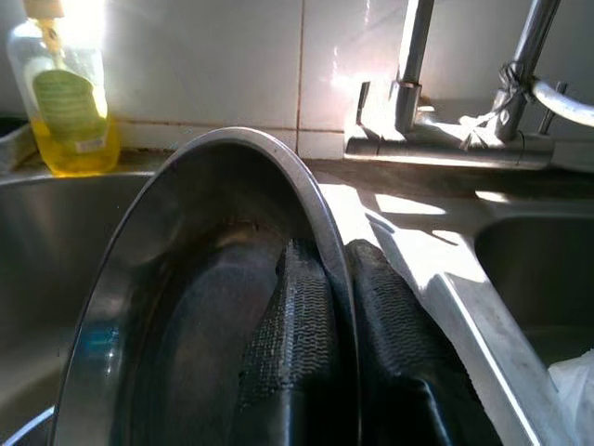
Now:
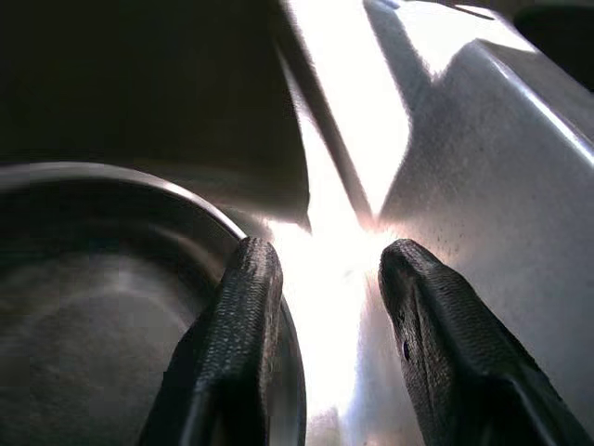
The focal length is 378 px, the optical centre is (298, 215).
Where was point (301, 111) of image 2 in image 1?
hidden
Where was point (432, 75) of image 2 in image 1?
[419, 286]
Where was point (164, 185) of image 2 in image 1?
hidden
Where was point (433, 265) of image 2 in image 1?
on the gripper
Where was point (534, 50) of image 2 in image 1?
[482, 278]
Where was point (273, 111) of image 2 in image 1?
hidden
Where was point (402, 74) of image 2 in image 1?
hidden
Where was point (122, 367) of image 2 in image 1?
out of view
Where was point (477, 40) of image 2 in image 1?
[444, 270]
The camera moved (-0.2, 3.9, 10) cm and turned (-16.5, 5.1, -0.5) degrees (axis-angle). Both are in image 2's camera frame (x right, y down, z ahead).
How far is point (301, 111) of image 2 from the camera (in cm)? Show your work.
Same point in image 1: hidden, so can't triangulate
Estimated depth: about 28.8 cm
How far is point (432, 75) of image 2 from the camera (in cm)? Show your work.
Same point in image 1: (419, 286)
Lens distortion: small
With the camera's turn undone = (419, 286) rotated by (16.5, -5.1, 0.5) degrees = (381, 177)
Shift in y = 177 - 75 = 102 px
Pixels from centre = 177 - 215 = -38 px
Depth = (focal length * move down - pixels from centre * move ahead) / shift = (378 * 3.9 - (-38) * 10) / 102 = (1474.2 - (-380)) / 102 = 1854.2 / 102 = 18.2 cm
